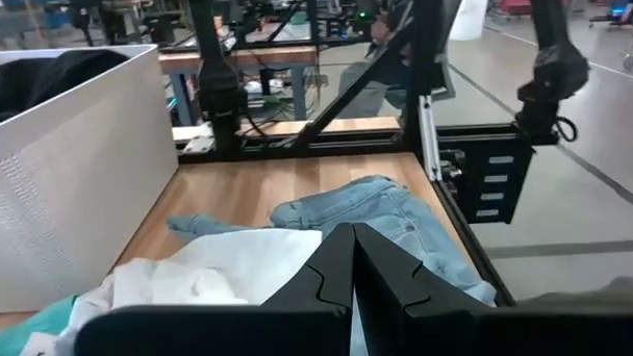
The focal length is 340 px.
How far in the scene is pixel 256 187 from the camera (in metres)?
0.596

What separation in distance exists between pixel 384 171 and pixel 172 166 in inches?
15.70

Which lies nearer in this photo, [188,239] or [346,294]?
[346,294]

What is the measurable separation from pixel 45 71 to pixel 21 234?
283mm

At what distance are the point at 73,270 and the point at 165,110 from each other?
31.2cm

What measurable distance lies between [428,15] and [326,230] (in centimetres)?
39.4

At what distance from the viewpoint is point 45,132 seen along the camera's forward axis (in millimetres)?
336

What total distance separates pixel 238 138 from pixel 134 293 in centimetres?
38.2

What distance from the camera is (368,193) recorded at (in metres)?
0.466

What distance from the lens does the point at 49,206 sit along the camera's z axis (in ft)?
1.130

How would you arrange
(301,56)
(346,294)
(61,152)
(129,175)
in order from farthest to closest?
(301,56)
(129,175)
(61,152)
(346,294)

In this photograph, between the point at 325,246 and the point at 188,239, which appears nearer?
the point at 325,246

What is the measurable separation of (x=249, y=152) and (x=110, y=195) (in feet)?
0.910

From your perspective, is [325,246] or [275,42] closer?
[325,246]

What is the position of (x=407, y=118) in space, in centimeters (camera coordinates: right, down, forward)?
(17.3, -11.4, 63.8)

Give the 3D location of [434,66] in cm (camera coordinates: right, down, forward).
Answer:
(20.8, -19.7, 58.9)

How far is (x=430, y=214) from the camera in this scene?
42.6 centimetres

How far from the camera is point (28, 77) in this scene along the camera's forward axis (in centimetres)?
50.4

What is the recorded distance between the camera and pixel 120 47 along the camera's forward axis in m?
0.554

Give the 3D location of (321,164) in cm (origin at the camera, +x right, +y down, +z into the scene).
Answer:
(0.9, -2.5, 65.2)

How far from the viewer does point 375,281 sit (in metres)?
0.075

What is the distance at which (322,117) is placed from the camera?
644mm

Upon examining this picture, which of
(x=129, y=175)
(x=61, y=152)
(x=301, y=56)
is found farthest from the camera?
(x=301, y=56)
